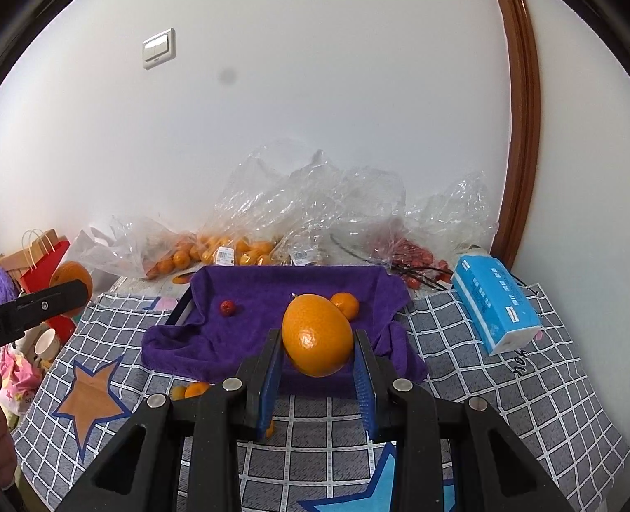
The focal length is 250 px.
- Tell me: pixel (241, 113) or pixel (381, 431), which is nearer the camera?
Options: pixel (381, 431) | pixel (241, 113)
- pixel (381, 431)
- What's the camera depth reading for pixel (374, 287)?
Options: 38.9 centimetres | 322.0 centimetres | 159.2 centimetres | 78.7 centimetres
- 38.9 centimetres
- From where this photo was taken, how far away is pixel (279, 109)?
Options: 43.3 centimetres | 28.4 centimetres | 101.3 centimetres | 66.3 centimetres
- 43.3 centimetres
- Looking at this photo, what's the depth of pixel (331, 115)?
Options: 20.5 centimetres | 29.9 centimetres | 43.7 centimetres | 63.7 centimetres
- 43.7 centimetres
